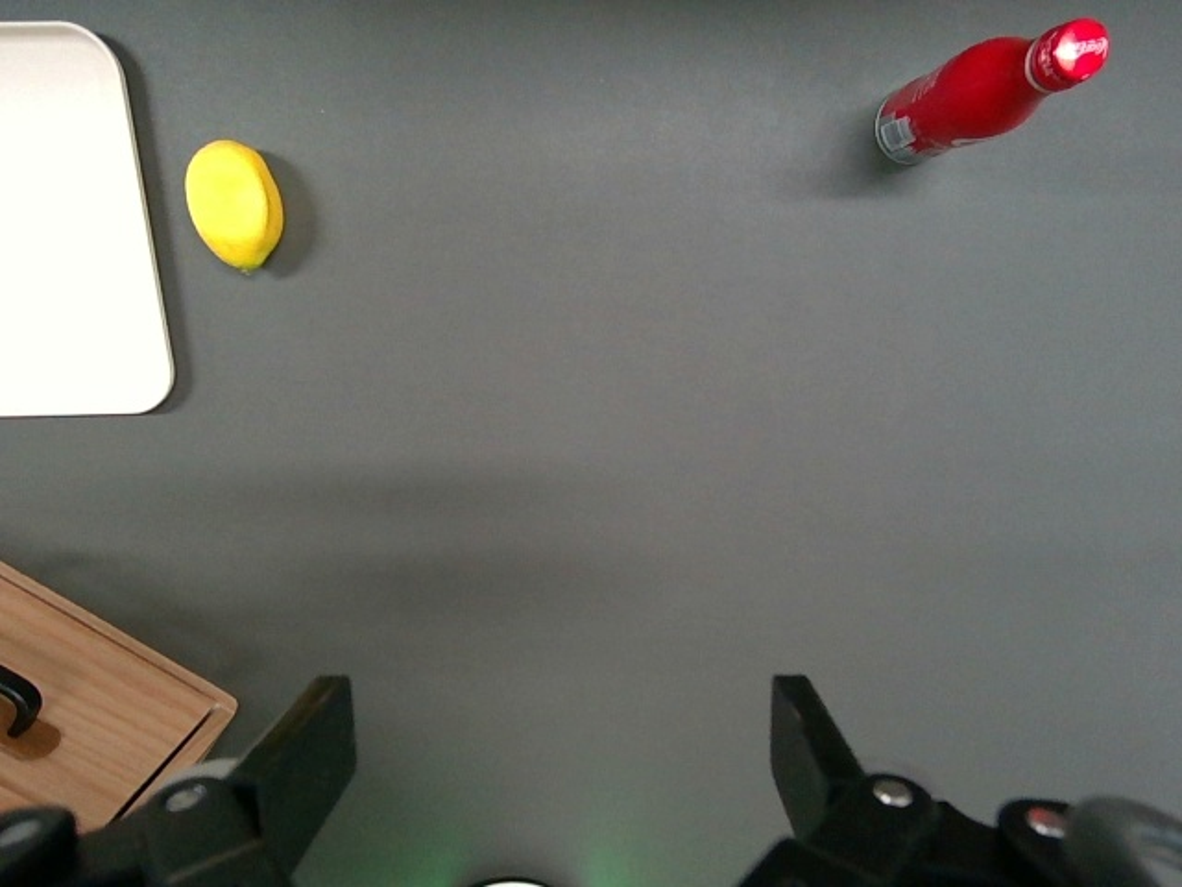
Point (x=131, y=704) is 6 cm above the work surface.
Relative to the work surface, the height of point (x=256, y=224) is 4 cm.
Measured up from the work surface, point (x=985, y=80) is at 14 cm.
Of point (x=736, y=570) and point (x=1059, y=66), point (x=736, y=570) is lower.
